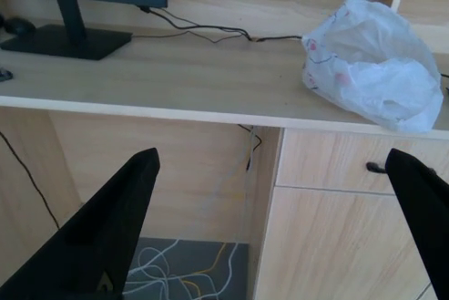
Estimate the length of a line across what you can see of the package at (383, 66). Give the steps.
Actual size ≈ 23.9 cm
Opposite edges: (313, 31), (441, 95)
Size in the image = √((441 - 313)² + (95 - 31)²) = 143 px
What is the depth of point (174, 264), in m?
1.338
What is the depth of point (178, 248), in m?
1.399
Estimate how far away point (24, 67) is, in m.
0.569
